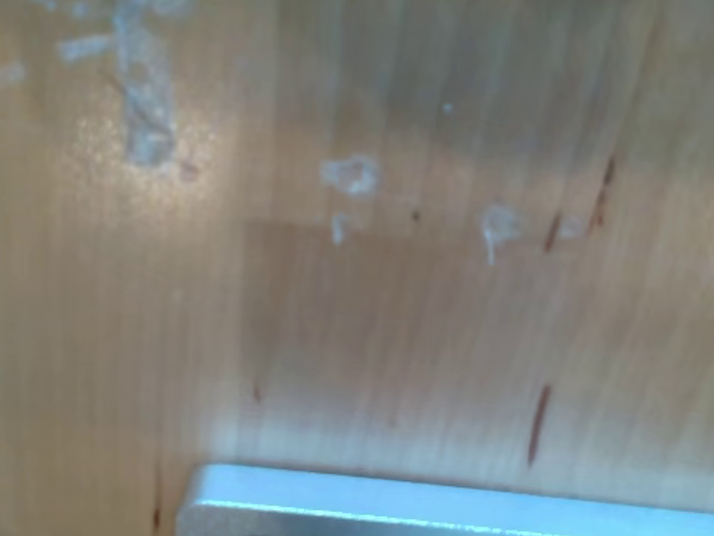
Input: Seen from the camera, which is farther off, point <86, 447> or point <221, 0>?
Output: point <86, 447>
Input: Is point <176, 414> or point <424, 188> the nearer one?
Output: point <424, 188>
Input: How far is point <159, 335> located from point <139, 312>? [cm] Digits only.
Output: 0.5
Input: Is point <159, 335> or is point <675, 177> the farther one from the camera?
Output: point <159, 335>
